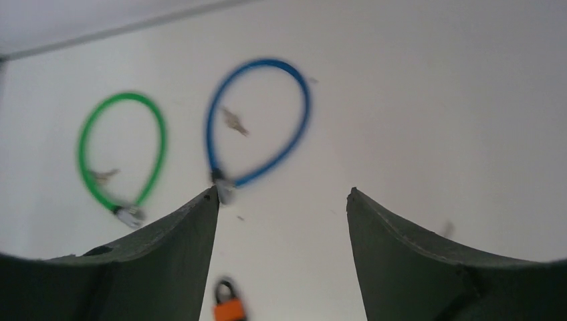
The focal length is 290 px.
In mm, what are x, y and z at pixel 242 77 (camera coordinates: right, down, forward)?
(-76, -146, 503)

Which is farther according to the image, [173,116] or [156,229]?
[173,116]

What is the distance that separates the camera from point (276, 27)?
0.509m

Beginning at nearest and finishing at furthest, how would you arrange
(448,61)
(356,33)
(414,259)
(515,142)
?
(414,259), (515,142), (448,61), (356,33)

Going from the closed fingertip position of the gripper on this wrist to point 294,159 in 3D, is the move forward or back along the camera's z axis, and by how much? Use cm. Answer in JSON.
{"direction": "forward", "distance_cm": 30.1}

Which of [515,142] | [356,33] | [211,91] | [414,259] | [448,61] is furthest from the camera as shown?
[211,91]

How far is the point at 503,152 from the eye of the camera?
0.387m

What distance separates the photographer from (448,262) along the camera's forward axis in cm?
6.1

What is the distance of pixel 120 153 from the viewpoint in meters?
0.528

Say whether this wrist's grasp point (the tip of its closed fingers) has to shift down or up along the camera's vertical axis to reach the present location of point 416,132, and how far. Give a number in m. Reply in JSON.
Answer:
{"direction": "up", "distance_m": 0.057}

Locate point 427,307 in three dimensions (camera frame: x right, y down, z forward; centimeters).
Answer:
(3.3, 3.4, 6.7)

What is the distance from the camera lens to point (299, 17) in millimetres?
502

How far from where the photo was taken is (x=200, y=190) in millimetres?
476

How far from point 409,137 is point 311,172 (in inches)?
6.00

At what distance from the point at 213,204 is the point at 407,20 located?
0.463 metres

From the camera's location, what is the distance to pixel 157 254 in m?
0.075

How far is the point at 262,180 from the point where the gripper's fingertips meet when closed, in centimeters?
30.8

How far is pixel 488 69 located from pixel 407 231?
1.438ft

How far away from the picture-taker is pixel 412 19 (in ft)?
1.490

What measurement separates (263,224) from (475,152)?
318 millimetres

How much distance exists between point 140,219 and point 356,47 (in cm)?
45.7

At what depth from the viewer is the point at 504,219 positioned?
14.60 inches

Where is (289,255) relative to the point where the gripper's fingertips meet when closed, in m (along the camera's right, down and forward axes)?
(0.006, 0.122, 0.273)

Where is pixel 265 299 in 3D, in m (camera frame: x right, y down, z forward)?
(-0.029, 0.202, 0.417)

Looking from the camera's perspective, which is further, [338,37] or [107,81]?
[107,81]

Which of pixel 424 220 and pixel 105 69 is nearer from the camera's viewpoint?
pixel 424 220

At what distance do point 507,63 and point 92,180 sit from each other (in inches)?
27.84
